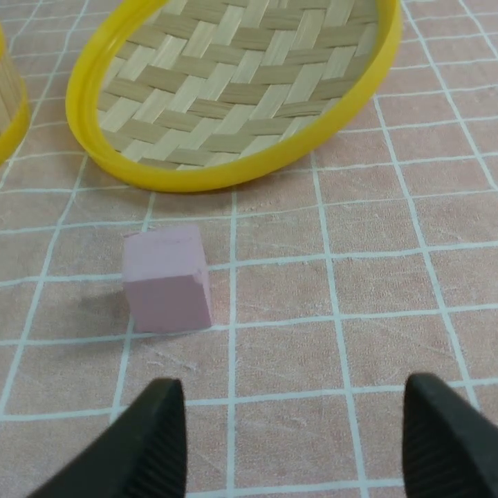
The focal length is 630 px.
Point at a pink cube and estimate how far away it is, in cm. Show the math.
Location: (165, 279)
Opposite edges: (160, 229), (170, 331)
Apparent size = √((170 − 160)² + (331 − 229)²) = 102 px
Actual size ≈ 4.7 cm
Depth = focal length × actual size ÷ apparent size = 630 × 4.7 ÷ 102 = 29.0 cm
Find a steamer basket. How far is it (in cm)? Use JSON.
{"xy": [217, 84], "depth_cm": 42.7}
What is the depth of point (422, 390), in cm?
10.6
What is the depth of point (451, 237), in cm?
32.3
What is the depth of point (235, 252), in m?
0.327
